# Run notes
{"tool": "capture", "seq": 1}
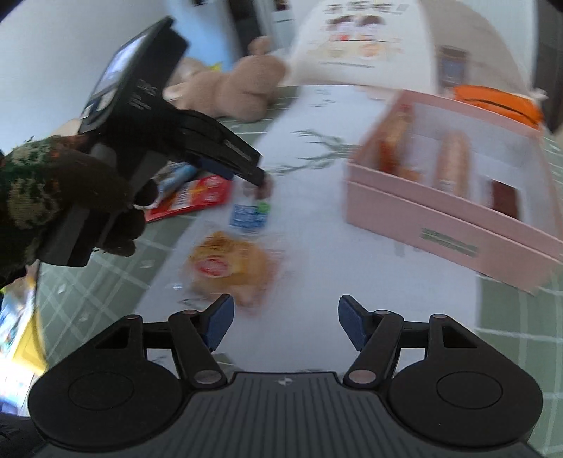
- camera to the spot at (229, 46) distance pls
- 2.506 m
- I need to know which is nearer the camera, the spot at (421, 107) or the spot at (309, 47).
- the spot at (421, 107)
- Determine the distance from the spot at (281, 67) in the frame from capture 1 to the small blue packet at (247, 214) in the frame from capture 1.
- 0.312 m
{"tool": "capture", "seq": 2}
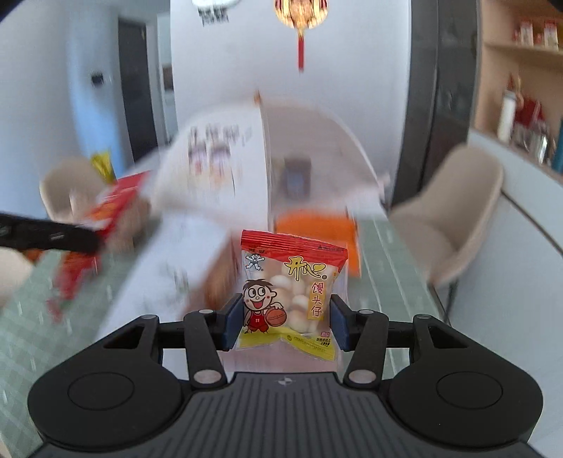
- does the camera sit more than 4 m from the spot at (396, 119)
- no
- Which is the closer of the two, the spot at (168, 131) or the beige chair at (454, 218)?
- the beige chair at (454, 218)
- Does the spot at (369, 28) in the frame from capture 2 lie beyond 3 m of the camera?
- no
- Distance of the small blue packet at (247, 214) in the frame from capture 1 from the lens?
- 0.278 m
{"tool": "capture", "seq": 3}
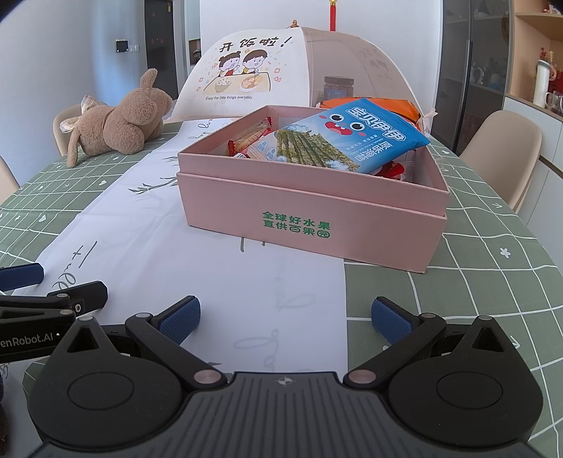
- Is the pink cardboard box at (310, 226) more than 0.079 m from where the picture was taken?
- yes
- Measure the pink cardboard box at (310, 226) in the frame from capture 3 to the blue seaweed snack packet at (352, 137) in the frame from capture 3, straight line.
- 0.092 m
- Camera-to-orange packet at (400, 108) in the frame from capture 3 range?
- 0.311 m
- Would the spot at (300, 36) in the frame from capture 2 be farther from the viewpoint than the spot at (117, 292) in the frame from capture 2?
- yes
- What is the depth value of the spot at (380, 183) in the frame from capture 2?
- 0.711 m
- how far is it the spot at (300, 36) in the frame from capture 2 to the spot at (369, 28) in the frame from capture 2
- 0.528 m
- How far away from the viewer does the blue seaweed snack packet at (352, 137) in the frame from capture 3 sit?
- 0.211 m
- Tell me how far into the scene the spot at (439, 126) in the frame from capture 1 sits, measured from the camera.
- 0.287 m
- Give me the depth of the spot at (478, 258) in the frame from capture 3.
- 0.189 m
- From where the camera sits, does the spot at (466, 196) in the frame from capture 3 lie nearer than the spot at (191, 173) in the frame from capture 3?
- no
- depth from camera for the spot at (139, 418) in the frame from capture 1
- 0.038 m
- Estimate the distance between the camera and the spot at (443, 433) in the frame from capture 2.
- 0.033 m
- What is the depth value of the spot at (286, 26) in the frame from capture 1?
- 3.076 m
